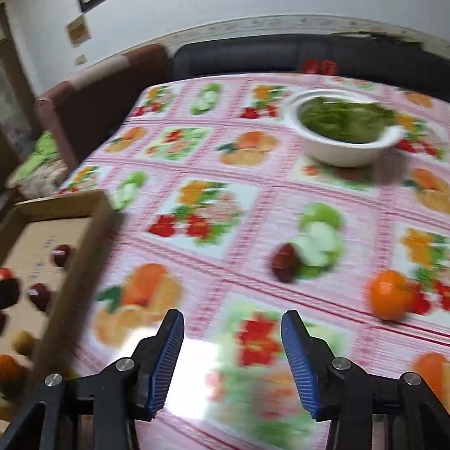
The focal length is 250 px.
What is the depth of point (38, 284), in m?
0.200
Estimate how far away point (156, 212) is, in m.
0.272
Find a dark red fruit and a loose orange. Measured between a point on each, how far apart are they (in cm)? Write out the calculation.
Dark red fruit: at (284, 262), depth: about 18.7 cm
Loose orange: at (389, 295), depth: about 14.3 cm
Offset across the image: about 6.9 cm
Depth offset = 18.7 - 14.3 = 4.4 cm
Distance = sqrt(offset across the image^2 + depth offset^2) = sqrt(6.9^2 + 4.4^2) = 8.2 cm
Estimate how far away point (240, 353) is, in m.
0.165
